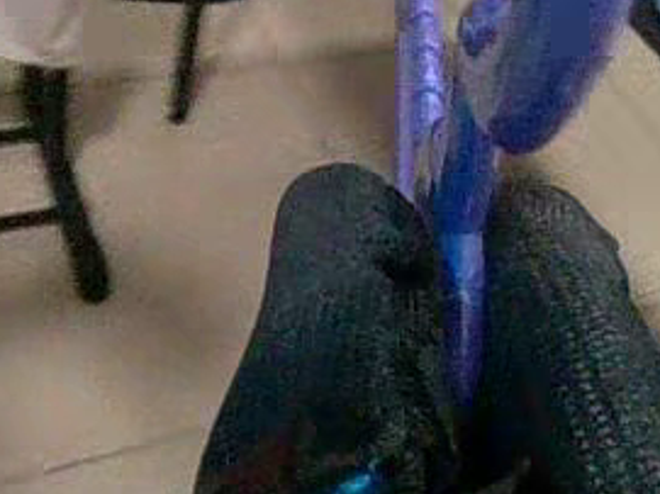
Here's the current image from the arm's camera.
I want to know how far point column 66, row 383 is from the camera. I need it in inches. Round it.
38 in
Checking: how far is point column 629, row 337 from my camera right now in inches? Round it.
3 in
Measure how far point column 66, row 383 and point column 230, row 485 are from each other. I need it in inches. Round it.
37 in
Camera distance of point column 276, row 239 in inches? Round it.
3 in
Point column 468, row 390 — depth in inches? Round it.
3 in
